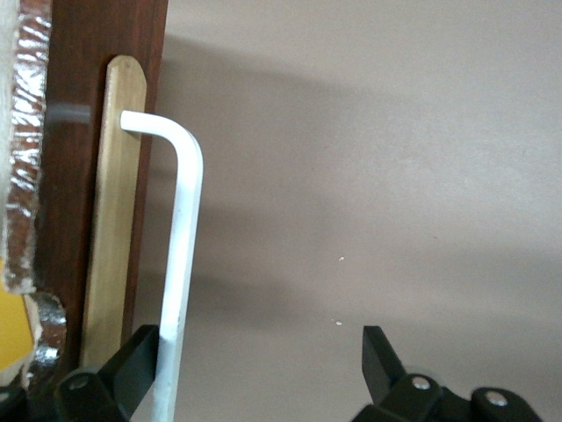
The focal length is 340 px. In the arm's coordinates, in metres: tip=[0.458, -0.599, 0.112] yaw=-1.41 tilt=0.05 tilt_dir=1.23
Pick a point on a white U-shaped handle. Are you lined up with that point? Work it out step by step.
White U-shaped handle: pixel (133, 120)
Spot straight below the gripper: (278, 279)
Gap right in the image ≈ -0.046 m
Gap up in the image ≈ 0.103 m
Image right, in the arm's axes = (cos(yaw), sin(yaw)) = (cos(-1.41), sin(-1.41)) = (0.160, -0.987)
Image up, in the arm's axes = (-sin(yaw), cos(yaw)) = (0.987, 0.160)
Move = gap right × image right + gap up × image up = -0.046 × (0.160, -0.987) + 0.103 × (0.987, 0.160) = (0.094, 0.062) m
Goal = tip + move = (0.458, -0.599) + (0.094, 0.062) = (0.552, -0.537) m
Length of the move = √(0.094² + 0.062²) = 0.113 m
Lined up (within 0.02 m)? 0.113 ≥ 0.02, so no
